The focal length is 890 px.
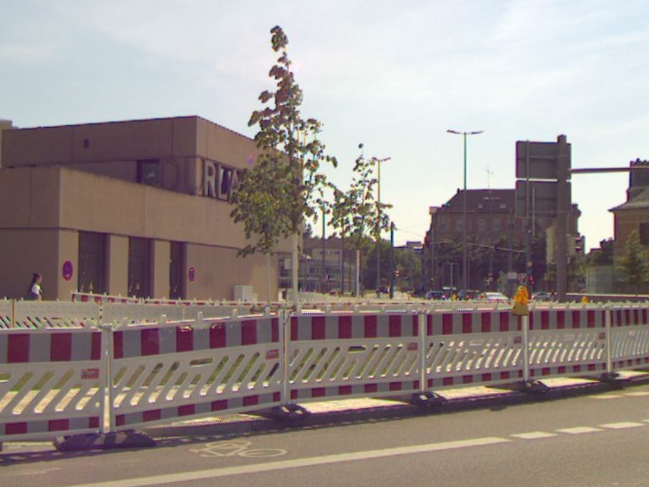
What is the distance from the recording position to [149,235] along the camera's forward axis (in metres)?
30.2

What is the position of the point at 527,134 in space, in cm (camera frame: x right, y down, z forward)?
(637, -338, 2996)

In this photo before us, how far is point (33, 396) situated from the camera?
10299mm

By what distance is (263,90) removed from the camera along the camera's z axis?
15935mm

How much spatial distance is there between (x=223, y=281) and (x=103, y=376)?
22.5 meters

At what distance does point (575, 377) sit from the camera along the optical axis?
13.3m

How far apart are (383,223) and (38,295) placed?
1201 cm

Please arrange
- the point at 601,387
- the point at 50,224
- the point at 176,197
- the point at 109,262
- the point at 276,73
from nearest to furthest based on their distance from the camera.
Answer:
the point at 601,387 → the point at 276,73 → the point at 50,224 → the point at 109,262 → the point at 176,197

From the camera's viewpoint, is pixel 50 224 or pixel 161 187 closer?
pixel 50 224

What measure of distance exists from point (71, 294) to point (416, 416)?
16.7 meters

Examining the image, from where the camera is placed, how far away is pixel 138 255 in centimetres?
2988

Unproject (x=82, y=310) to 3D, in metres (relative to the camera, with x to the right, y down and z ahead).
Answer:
(-6.04, 1.61, 21.63)

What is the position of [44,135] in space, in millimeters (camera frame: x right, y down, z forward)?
(-11474, -4269, 35327)

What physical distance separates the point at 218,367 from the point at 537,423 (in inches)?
280

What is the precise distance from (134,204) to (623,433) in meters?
22.3

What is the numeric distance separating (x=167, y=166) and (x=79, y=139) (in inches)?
166

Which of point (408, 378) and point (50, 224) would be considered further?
point (50, 224)

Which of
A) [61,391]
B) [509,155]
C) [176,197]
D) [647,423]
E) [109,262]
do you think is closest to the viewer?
[647,423]

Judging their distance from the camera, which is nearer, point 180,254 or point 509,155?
point 509,155

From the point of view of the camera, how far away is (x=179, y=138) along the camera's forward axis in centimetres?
3357

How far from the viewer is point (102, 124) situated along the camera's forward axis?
34.5 m

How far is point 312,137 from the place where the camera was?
16.2 meters

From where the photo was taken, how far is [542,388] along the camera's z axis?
1261cm
